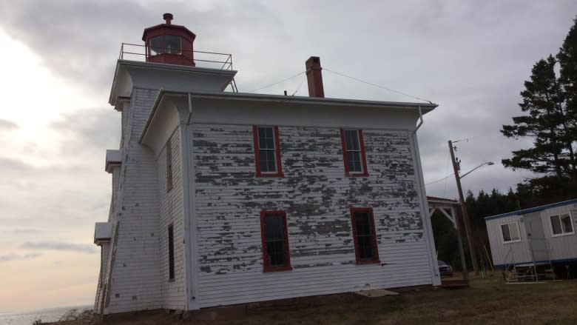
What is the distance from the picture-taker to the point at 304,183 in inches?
688

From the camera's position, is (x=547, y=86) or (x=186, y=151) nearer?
(x=186, y=151)

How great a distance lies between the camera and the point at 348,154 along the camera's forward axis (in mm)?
18562

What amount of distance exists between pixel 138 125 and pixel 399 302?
12690 millimetres

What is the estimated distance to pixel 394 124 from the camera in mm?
19594

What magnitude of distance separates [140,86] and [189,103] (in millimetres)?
6649

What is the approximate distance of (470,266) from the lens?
40.3 metres

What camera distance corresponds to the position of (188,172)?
16.0m

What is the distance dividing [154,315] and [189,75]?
10.5 m

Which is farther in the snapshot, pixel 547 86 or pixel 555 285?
pixel 547 86

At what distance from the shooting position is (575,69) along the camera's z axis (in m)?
40.2

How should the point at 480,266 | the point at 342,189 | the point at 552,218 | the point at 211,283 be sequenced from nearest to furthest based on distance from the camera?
the point at 211,283
the point at 342,189
the point at 552,218
the point at 480,266

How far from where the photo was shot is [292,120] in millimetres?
17984

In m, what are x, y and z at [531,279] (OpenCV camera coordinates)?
(10.92, 5.25, 22.03)

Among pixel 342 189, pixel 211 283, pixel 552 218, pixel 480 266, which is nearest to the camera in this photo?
pixel 211 283

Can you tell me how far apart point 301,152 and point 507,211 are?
32.6 meters

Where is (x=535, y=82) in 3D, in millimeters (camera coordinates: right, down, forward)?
(21896, -7070, 43375)

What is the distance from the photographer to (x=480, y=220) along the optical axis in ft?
148

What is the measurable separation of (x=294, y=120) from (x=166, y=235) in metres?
6.37

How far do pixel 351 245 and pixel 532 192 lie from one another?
31045mm

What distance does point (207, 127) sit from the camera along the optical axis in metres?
16.7

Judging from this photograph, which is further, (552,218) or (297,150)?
(552,218)

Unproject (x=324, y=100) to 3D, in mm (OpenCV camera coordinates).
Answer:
(1306, -2262, 17844)
